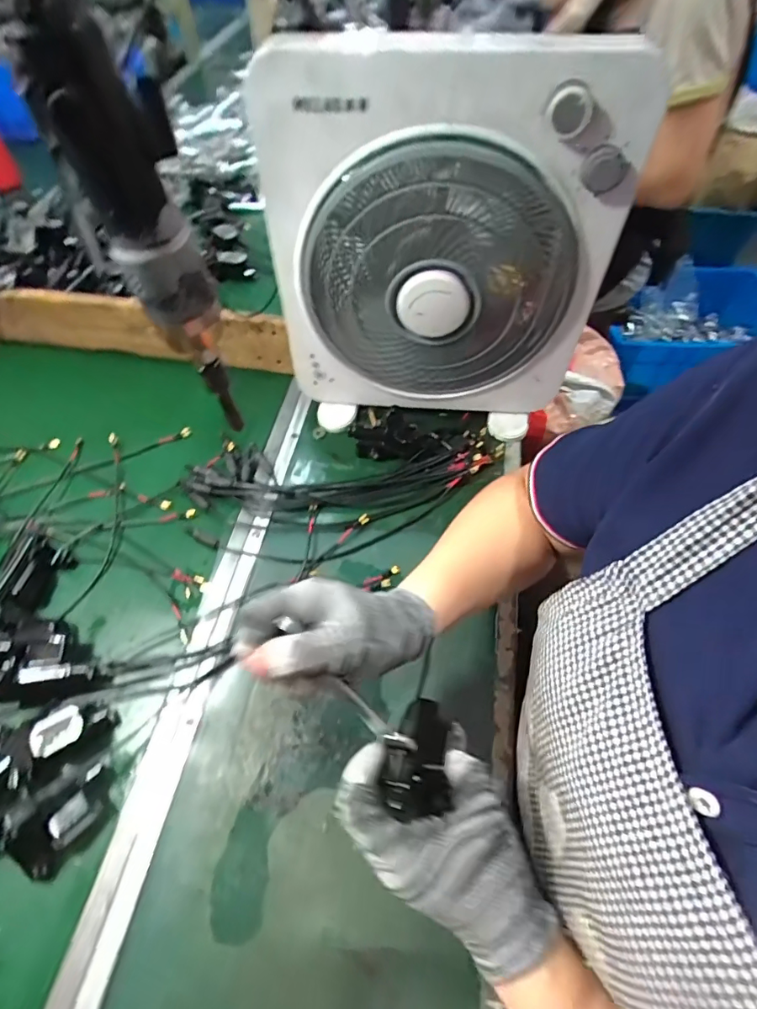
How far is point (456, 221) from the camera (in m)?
0.456
